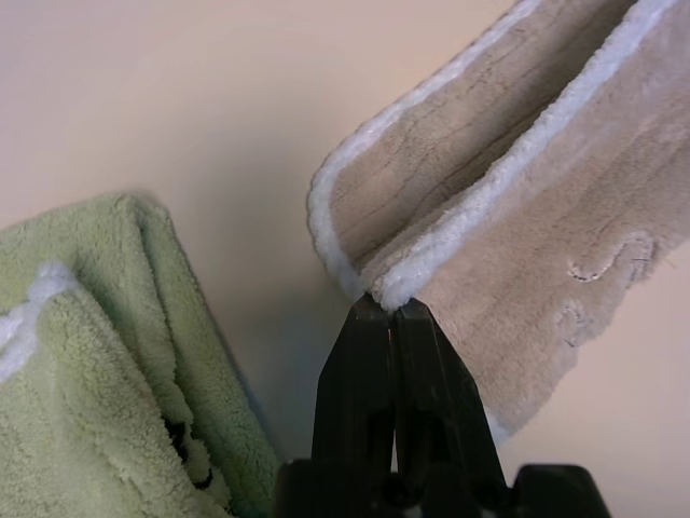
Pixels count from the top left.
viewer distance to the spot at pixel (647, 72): 0.150 m
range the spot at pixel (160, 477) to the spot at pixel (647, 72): 0.207 m
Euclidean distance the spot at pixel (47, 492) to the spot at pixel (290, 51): 0.181 m
